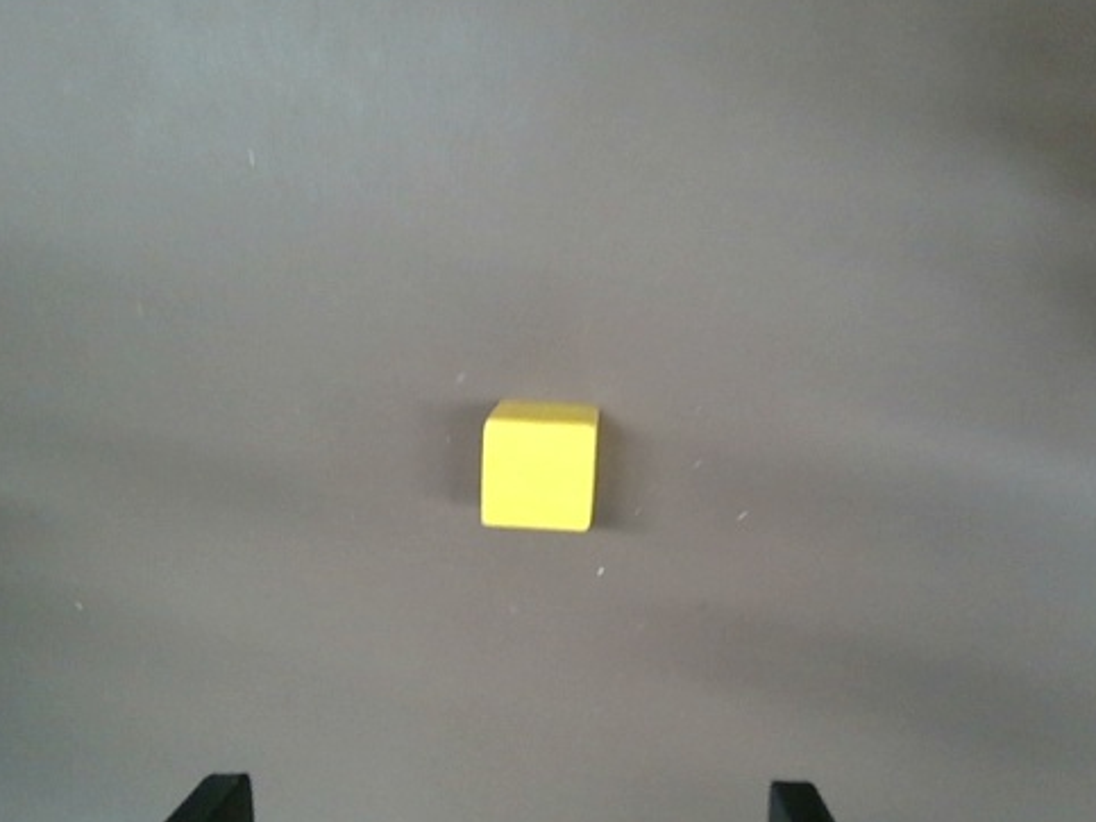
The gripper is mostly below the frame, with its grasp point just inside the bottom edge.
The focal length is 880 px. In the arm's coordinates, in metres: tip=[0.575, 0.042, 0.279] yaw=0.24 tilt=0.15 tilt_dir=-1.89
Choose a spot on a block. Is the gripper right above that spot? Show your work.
Block: at (536, 466)
Where the gripper would land: (588, 492)
Offset right in the picture ≈ -0.023 m
Offset up in the picture ≈ 0.012 m
Picture right, in the arm's axes = (cos(yaw), sin(yaw)) = (cos(0.24), sin(0.24)) = (0.971, 0.238)
Picture up, in the arm's axes = (-sin(yaw), cos(yaw)) = (-0.238, 0.971)
Move = offset right · picture right + offset up · picture up = -0.023 · (0.971, 0.238) + 0.012 · (-0.238, 0.971) = (-0.025, 0.006) m
Target = tip + move = (0.575, 0.042) + (-0.025, 0.006) = (0.550, 0.048) m
Distance to move = √((-0.025)² + 0.006²) = 0.026 m
Lined up (within 0.02 m)? 0.026 ≥ 0.02, so no
